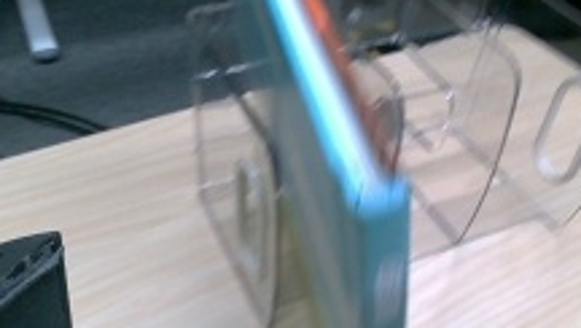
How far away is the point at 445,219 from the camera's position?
0.440 m

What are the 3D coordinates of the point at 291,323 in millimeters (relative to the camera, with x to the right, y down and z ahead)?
(1, 101, 360)

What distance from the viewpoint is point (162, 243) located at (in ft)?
1.324

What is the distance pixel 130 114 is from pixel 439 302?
1.285m

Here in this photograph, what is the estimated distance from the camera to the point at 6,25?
1.823 metres

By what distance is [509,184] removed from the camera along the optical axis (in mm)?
474

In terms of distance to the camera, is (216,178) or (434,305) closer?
(434,305)

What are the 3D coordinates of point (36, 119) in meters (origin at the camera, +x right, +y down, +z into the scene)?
(-0.638, -0.109, 1.492)

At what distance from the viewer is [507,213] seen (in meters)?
0.448

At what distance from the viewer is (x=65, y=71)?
5.448 ft

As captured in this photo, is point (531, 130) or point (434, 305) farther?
point (531, 130)

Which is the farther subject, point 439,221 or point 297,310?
point 439,221

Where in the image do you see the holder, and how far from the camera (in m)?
[539, 130], 0.444 m

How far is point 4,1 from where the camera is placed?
1.933 meters

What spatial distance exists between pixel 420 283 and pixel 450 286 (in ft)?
0.068

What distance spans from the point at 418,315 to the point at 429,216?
0.094m

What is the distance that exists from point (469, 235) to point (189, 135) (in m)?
0.238

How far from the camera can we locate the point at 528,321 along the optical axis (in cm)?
37.4
